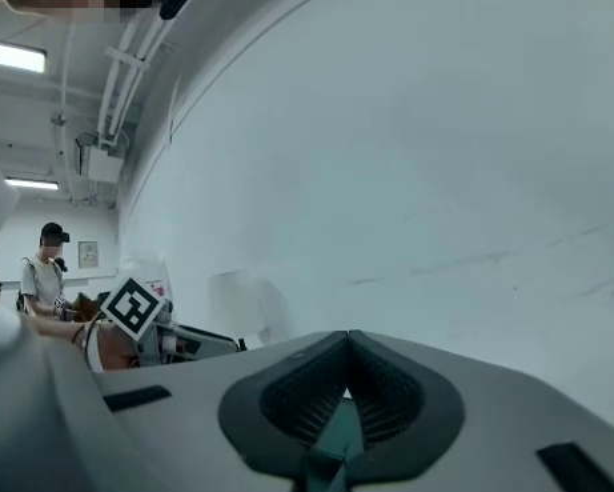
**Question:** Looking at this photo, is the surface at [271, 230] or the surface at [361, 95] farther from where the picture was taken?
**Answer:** surface at [271, 230]

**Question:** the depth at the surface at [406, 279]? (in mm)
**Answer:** 359

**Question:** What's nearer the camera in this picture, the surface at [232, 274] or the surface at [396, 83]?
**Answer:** surface at [396, 83]

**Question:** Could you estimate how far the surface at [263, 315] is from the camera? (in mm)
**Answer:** 598

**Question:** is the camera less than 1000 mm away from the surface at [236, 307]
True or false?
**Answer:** True.

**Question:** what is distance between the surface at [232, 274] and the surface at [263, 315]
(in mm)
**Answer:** 152

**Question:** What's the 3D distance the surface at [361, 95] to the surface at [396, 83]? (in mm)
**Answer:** 89

